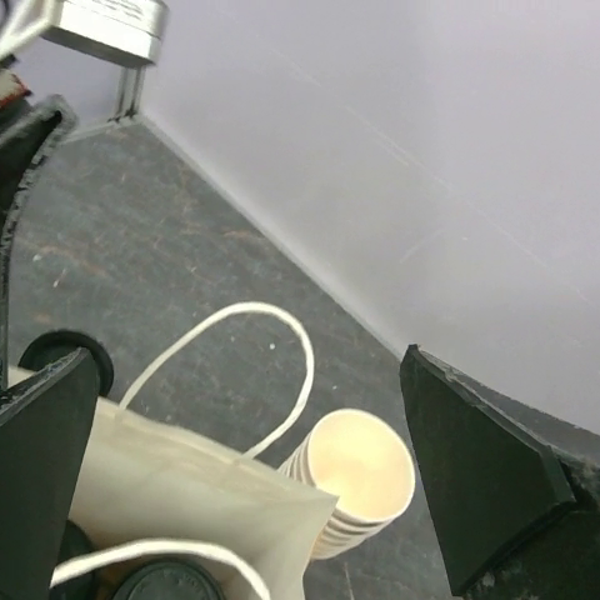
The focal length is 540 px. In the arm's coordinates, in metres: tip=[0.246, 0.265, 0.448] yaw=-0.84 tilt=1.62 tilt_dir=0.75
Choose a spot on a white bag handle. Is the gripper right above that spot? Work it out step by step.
White bag handle: at (140, 549)
Spot straight below the gripper: below the image
Offset right in the image ≈ 0.008 m
Offset up in the image ≈ 0.031 m
Image right, in the arm's axes = (cos(yaw), sin(yaw)) = (cos(-0.84), sin(-0.84)) = (0.667, -0.745)
Image up, in the arm's axes = (-sin(yaw), cos(yaw)) = (0.745, 0.667)
Move = offset right * image right + offset up * image up = 0.008 * (0.667, -0.745) + 0.031 * (0.745, 0.667) = (0.028, 0.015) m
New position = tip + move = (0.246, 0.265) + (0.028, 0.015) = (0.274, 0.280) m
Distance to move = sqrt(0.028^2 + 0.015^2) = 0.032 m
Lined up (within 0.02 m)? 0.032 >= 0.02, so no
